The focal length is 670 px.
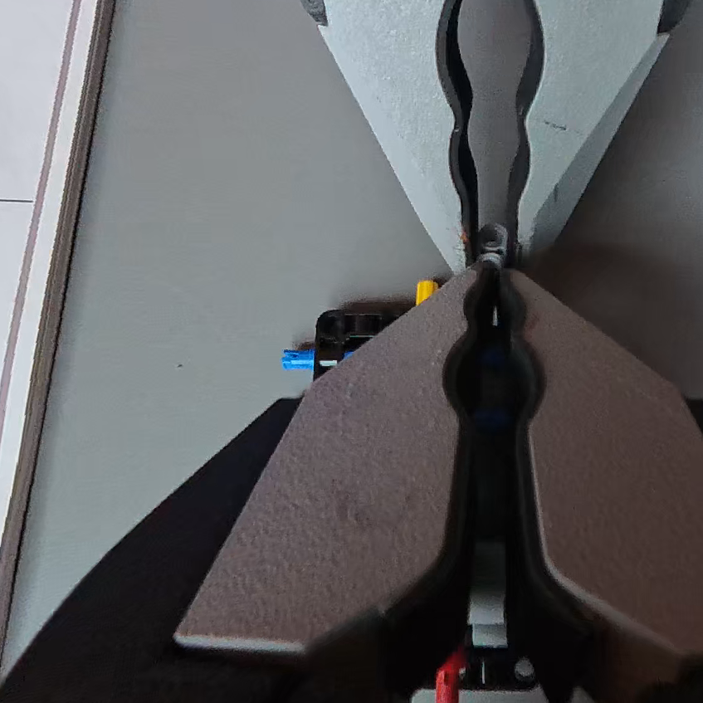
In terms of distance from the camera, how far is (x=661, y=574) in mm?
66

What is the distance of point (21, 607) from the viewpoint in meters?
0.190

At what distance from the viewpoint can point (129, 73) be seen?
0.211 meters

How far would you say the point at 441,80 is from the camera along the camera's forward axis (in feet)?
0.404

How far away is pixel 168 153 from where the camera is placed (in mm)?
204

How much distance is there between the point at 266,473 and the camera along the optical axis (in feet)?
0.291

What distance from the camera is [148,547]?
82 mm
